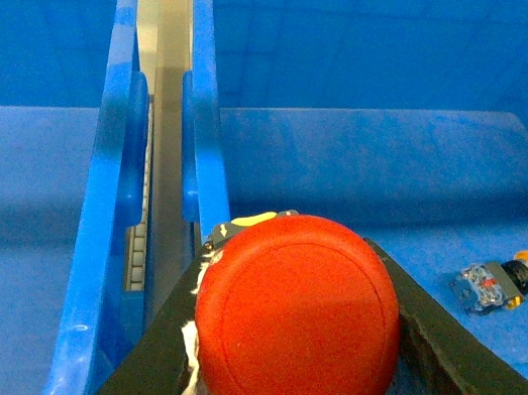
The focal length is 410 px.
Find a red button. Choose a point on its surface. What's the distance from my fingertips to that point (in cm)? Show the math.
Where the fingertips would meet: pixel (290, 259), depth ≈ 10.0 cm
Red button: pixel (297, 313), depth ≈ 6.7 cm
Ahead = object depth - fingertip depth = 6.7 - 10.0 = -3.3 cm
Right of the fingertips ≈ -0.2 cm
Down from the fingertips ≈ 0.1 cm
Distance = √(ahead² + right² + down²) = √((-3.3)² + (-0.2)² + 0.1²) = 3.3 cm
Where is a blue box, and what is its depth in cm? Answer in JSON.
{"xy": [34, 92], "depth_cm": 39.7}
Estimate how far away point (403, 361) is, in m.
0.071
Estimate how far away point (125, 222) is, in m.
0.215
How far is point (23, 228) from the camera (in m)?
0.345
